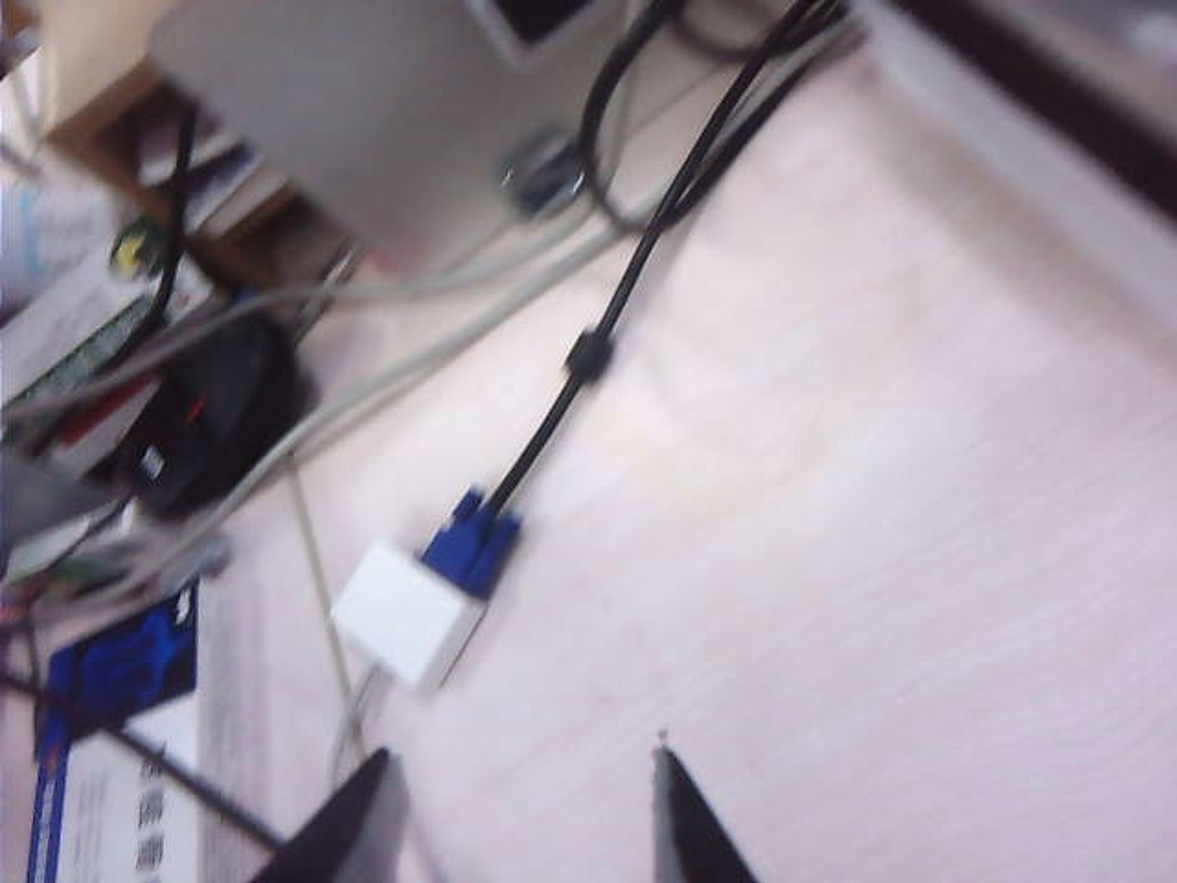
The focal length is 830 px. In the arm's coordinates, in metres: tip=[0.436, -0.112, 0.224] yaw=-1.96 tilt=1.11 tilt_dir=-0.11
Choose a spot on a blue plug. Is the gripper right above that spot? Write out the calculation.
Blue plug: at (475, 545)
Spot straight below the gripper: (878, 880)
Gap right in the image ≈ -0.131 m
Gap up in the image ≈ 0.115 m
Image right, in the arm's axes = (cos(yaw), sin(yaw)) = (cos(-1.96), sin(-1.96)) = (-0.379, -0.925)
Image up, in the arm's axes = (-sin(yaw), cos(yaw)) = (0.925, -0.379)
Move = gap right × image right + gap up × image up = -0.131 × (-0.379, -0.925) + 0.115 × (0.925, -0.379) = (0.156, 0.078) m
Target = tip + move = (0.436, -0.112) + (0.156, 0.078) = (0.592, -0.034) m
Distance to move = √(0.156² + 0.078²) = 0.174 m
Lined up (within 0.02 m)? 0.174 ≥ 0.02, so no
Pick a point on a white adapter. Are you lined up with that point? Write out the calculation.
White adapter: at (407, 613)
Spot straight below the gripper: (878, 880)
Gap right in the image ≈ -0.162 m
Gap up in the image ≈ 0.091 m
Image right, in the arm's axes = (cos(yaw), sin(yaw)) = (cos(-1.96), sin(-1.96)) = (-0.379, -0.925)
Image up, in the arm's axes = (-sin(yaw), cos(yaw)) = (0.925, -0.379)
Move = gap right × image right + gap up × image up = -0.162 × (-0.379, -0.925) + 0.091 × (0.925, -0.379) = (0.146, 0.115) m
Target = tip + move = (0.436, -0.112) + (0.146, 0.115) = (0.582, 0.003) m
Distance to move = √(0.146² + 0.115²) = 0.186 m
Lined up (within 0.02 m)? 0.186 ≥ 0.02, so no
